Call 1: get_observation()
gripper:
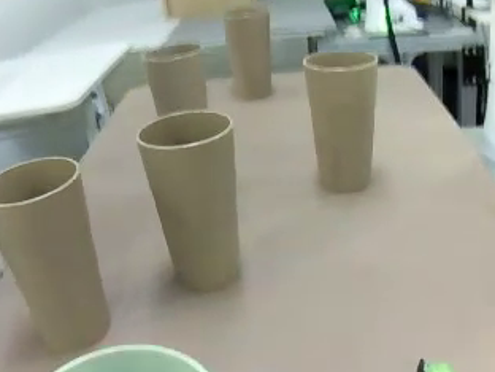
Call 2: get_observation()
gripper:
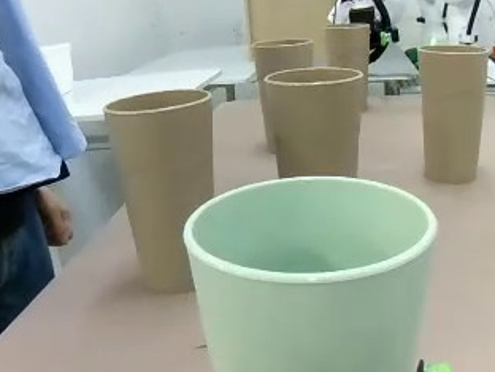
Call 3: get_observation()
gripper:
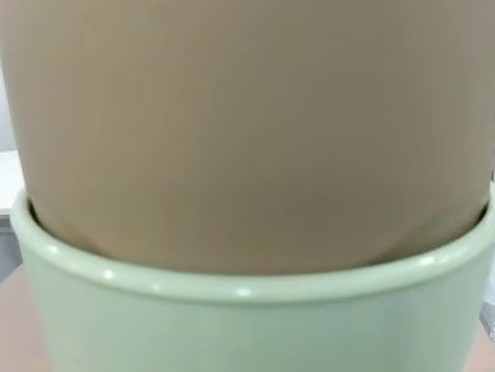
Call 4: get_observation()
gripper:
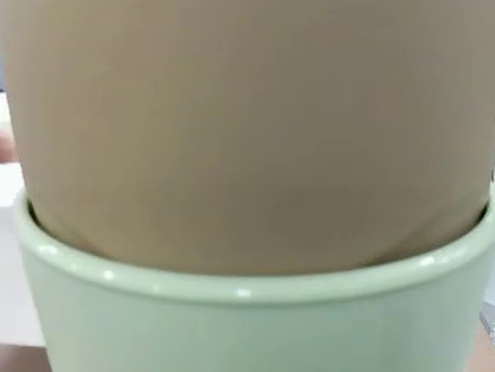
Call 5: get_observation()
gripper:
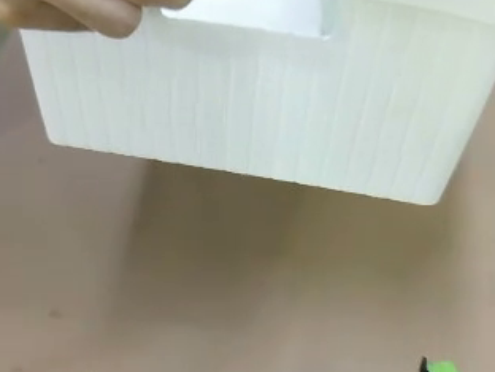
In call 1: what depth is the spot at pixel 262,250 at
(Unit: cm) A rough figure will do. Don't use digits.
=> sixty-one centimetres
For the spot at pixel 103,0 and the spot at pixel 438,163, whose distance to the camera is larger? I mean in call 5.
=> the spot at pixel 438,163
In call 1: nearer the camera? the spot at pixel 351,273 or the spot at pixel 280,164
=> the spot at pixel 351,273
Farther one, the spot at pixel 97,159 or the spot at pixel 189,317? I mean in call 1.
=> the spot at pixel 97,159
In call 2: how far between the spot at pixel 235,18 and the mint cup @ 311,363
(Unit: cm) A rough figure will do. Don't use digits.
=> three hundred sixty-nine centimetres
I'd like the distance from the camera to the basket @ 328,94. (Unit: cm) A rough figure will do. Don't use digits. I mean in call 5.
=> twenty-nine centimetres
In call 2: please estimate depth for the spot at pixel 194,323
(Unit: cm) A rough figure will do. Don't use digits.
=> forty-three centimetres
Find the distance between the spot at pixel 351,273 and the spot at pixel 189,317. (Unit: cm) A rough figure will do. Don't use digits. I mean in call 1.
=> sixteen centimetres
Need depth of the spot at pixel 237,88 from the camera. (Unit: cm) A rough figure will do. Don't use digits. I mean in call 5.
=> thirty centimetres
